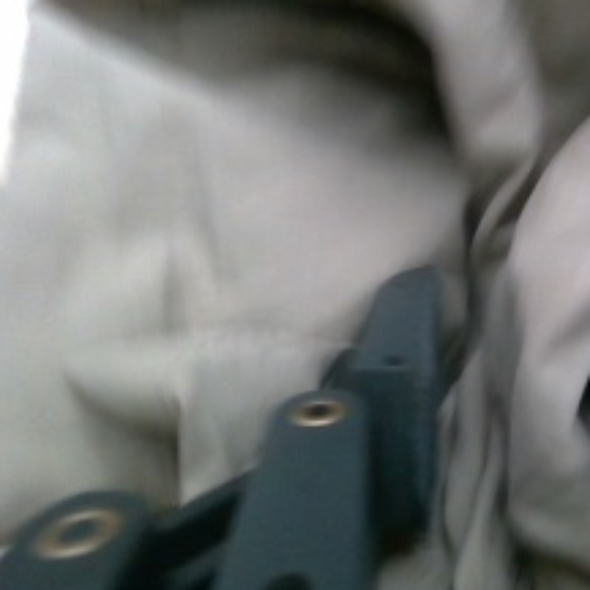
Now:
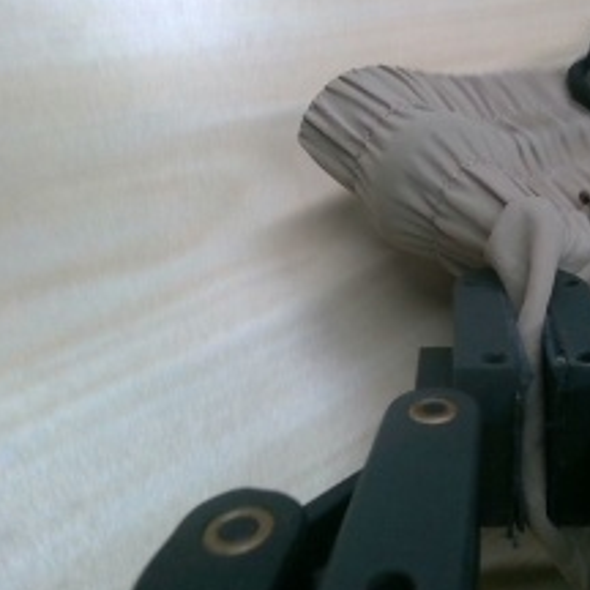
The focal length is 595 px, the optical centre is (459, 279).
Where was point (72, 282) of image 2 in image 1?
out of view
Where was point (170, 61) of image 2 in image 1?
out of view
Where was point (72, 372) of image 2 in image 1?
out of view
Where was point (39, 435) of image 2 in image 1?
out of view
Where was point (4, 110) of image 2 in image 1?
out of view
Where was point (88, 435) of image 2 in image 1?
out of view
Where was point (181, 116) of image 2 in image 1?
out of view
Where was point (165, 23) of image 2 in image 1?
out of view
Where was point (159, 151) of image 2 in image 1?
out of view
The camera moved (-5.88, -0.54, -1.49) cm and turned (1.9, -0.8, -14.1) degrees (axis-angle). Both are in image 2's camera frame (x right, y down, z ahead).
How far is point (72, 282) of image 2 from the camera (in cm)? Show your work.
Match in image 1: out of view, so can't triangulate
Depth by eye ~ 11.4 cm
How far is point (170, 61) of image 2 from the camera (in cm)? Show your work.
Match in image 1: out of view, so can't triangulate
Depth by eye ~ 14.8 cm
